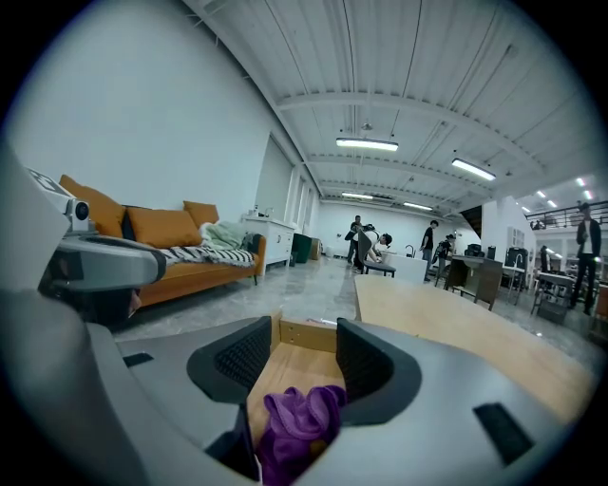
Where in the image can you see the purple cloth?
(298, 419)

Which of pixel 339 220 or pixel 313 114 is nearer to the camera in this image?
pixel 313 114

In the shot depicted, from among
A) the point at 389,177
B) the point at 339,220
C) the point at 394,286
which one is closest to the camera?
the point at 394,286

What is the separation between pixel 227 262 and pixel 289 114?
9.323ft

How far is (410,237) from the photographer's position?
435.2 centimetres

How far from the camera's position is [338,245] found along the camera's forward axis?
15.726ft

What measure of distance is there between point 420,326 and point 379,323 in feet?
0.304

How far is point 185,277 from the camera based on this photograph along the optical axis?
0.677 meters

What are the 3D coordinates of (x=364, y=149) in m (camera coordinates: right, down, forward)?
(1.389, -2.247, 2.751)

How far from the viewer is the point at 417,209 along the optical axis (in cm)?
429.9

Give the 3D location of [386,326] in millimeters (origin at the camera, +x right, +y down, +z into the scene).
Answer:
(149, 140, 218)

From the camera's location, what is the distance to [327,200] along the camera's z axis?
191.94 inches

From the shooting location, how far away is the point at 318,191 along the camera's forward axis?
4.849 m

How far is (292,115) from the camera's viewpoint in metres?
2.115

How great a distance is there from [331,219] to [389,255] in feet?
8.886

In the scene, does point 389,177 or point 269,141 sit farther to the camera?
point 389,177

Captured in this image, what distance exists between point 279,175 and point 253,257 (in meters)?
2.431

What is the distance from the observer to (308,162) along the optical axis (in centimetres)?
354.8
